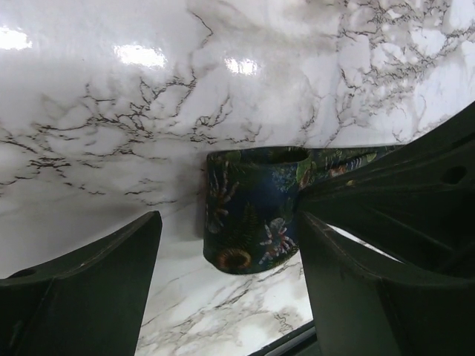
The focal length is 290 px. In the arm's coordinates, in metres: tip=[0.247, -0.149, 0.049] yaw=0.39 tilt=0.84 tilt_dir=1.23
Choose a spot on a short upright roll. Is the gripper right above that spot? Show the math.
Short upright roll: pixel (252, 215)
Where the gripper would land: (223, 216)
Offset right in the image ~ 0.011 m
Offset up in the image ~ 0.001 m
Image right, in the arm's axes = (cos(yaw), sin(yaw)) = (cos(0.39), sin(0.39)) = (0.925, 0.380)
Image up, in the arm's axes = (-sin(yaw), cos(yaw)) = (-0.380, 0.925)
Move = offset right * image right + offset up * image up = 0.011 * (0.925, 0.380) + 0.001 * (-0.380, 0.925) = (0.010, 0.005) m
Goal = tip + move = (0.247, -0.149) + (0.010, 0.005) = (0.257, -0.144) m
Distance to move = sqrt(0.010**2 + 0.005**2) = 0.011 m
Lined up (within 0.02 m)? 0.011 < 0.02, so yes
